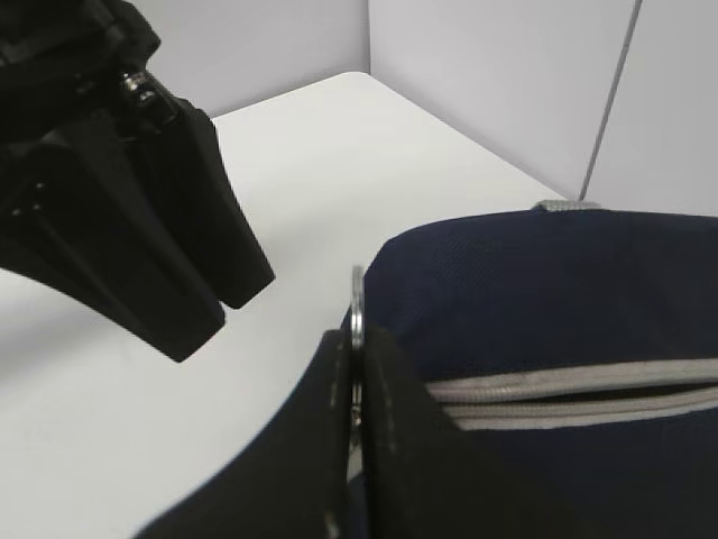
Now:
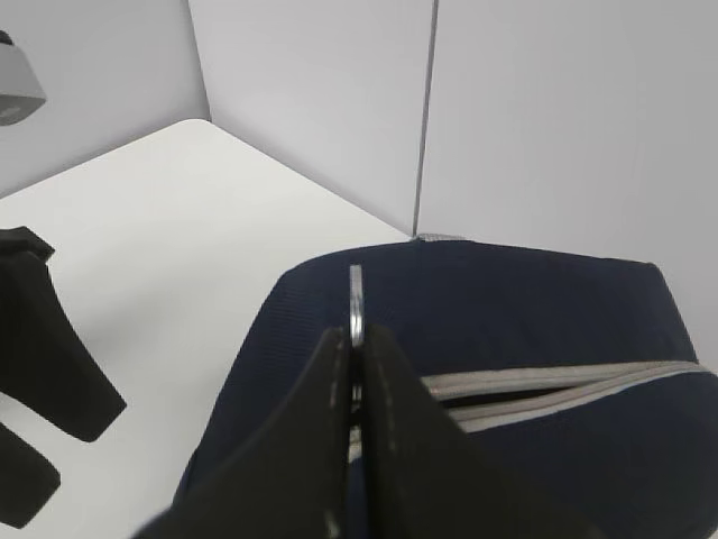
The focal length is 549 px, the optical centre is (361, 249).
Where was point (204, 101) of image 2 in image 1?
[367, 55]
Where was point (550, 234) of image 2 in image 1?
out of view
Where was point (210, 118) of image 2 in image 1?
[371, 71]
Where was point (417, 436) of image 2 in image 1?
on the gripper
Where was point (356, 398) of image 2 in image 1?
on the gripper
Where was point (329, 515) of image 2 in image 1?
on the gripper
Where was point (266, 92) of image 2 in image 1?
[436, 45]
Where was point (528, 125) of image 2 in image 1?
out of view
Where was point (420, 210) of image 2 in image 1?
[592, 177]
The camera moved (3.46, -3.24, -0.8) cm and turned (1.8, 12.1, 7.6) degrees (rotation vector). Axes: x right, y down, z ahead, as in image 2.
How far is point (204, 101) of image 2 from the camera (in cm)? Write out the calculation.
Match in image 1: (367, 55)
Lens distortion: small
Corrected for the turn = (367, 55) rotated by (-1.8, -12.1, -7.6) degrees = (225, 78)
Parallax in y = 78 − 101 = -23 px
Pixels from centre = 78 − 249 = -171 px
Depth = (focal length × move down − pixels from centre × move ahead) / parallax = (549 × (-3.24) − (-171) × (-0.8)) / (-23) = (-1778.76 − 136.8) / (-23) = -1915.56 / (-23) = 83.3 cm
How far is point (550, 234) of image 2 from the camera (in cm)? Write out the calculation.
Match in image 1: out of view, so can't triangulate
Estimated depth ≈ 47.2 cm
